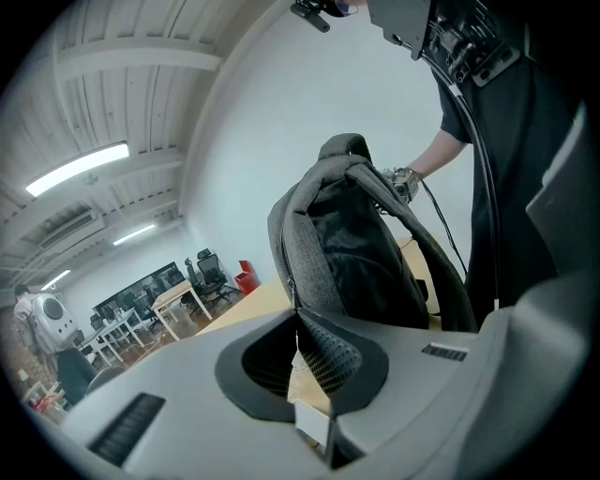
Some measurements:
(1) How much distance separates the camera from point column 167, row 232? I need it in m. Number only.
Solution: 3.580
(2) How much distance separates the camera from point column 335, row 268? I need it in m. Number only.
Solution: 0.101
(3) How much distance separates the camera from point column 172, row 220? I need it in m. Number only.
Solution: 3.664
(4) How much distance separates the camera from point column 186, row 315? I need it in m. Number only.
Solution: 2.524
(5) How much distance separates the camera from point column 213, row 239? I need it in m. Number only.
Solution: 2.501
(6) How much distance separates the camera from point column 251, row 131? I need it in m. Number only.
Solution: 1.049
